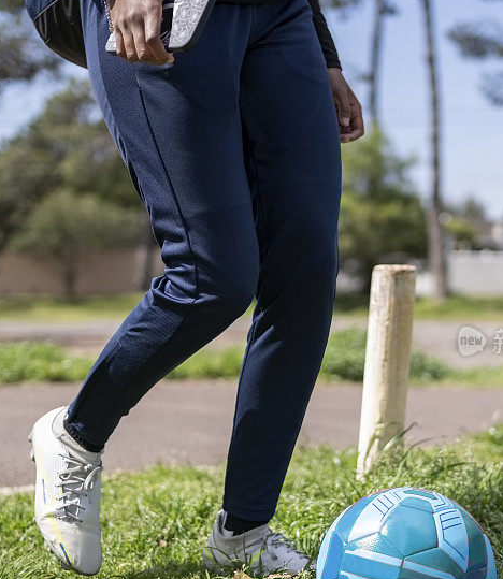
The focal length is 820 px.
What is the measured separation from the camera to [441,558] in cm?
166

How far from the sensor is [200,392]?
638 cm

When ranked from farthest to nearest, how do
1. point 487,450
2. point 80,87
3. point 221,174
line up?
point 80,87 > point 487,450 > point 221,174

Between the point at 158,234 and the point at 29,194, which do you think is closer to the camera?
the point at 158,234

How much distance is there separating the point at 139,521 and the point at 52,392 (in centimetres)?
387

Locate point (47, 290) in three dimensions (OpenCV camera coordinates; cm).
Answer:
(-860, 7, 3540)

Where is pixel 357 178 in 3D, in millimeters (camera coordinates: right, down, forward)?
(3184, -3317, 24835)

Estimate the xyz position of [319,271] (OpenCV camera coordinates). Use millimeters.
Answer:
(159, -42, 1917)

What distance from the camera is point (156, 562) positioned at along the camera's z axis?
2.19 m

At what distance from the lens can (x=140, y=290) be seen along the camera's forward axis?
3269cm

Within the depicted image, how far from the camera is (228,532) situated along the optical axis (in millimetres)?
2023

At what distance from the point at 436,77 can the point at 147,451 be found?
19.9 meters

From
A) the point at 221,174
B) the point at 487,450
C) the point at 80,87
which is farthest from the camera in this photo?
the point at 80,87

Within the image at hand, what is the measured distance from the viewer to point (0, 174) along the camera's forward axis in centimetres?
3101

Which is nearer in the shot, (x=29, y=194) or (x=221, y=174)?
(x=221, y=174)

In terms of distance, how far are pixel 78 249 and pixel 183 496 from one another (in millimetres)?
32163

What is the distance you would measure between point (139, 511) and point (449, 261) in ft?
115

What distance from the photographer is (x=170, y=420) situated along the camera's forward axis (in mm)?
5042

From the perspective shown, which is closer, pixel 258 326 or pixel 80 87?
pixel 258 326

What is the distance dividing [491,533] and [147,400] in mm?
3857

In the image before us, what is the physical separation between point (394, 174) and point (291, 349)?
23781 millimetres

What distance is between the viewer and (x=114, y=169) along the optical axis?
29.5m

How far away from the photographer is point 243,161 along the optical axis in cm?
189
